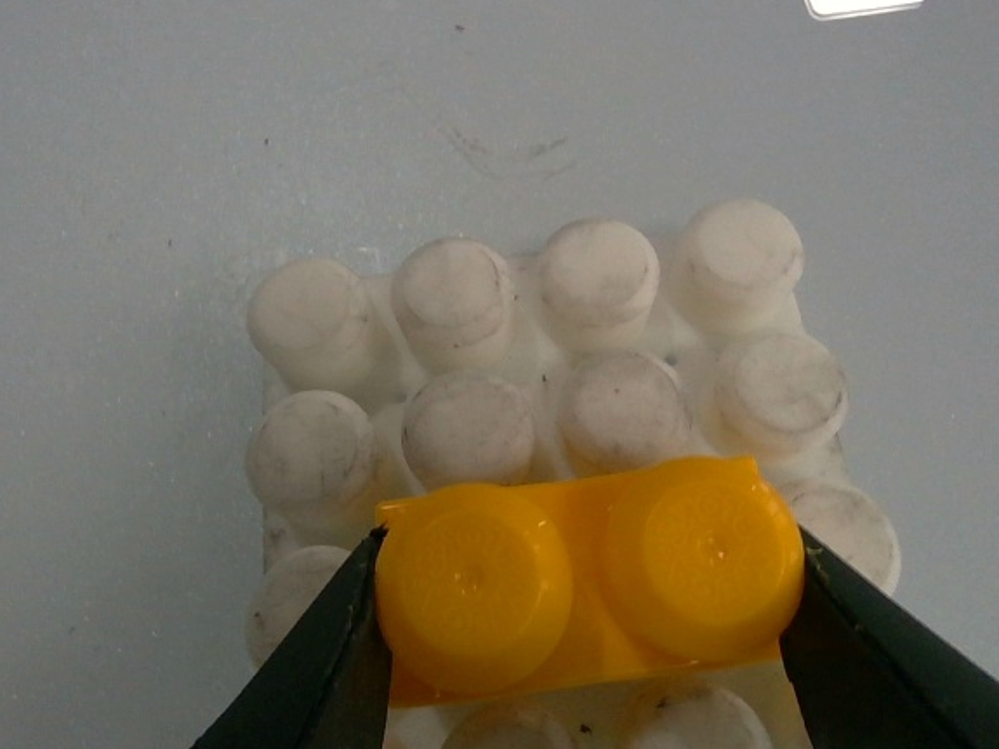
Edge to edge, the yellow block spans 2.6 cm.
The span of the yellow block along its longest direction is 5.3 cm.
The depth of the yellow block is 8.4 cm.
